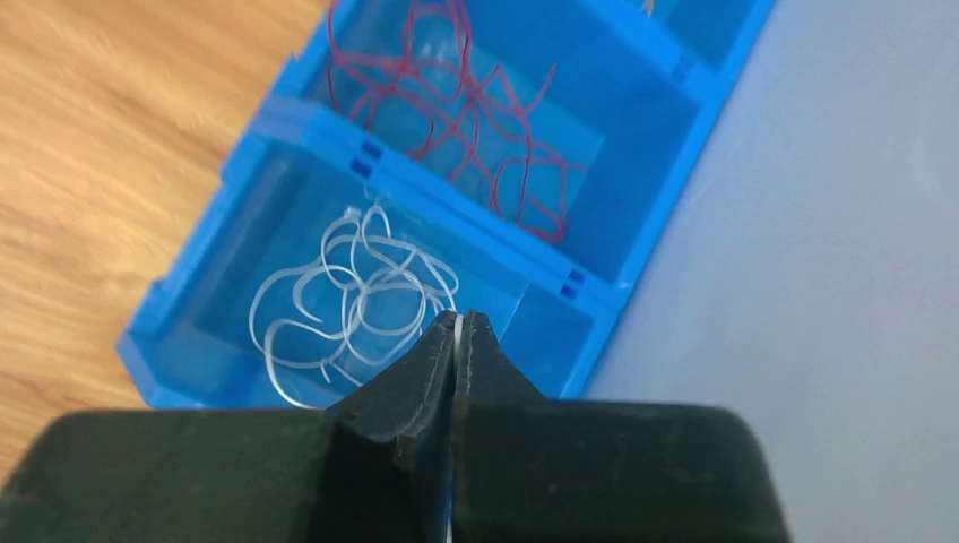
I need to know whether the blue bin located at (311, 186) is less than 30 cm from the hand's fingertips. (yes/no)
Yes

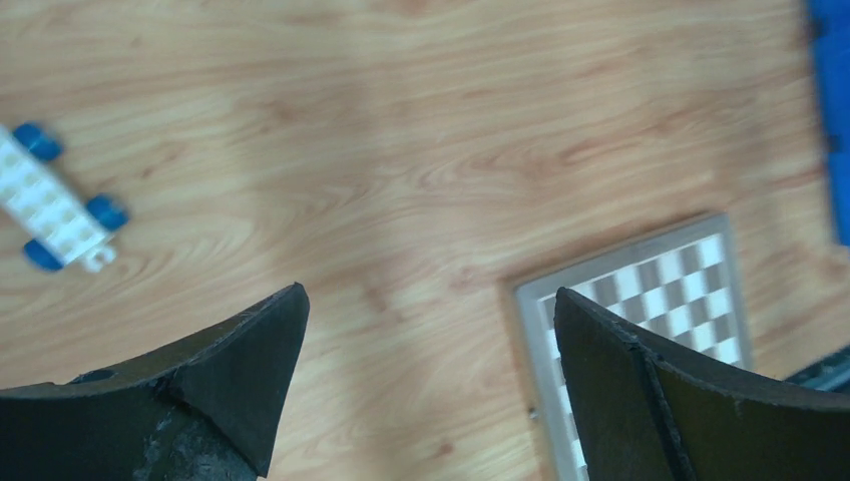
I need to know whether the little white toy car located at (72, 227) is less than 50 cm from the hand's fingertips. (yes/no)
Yes

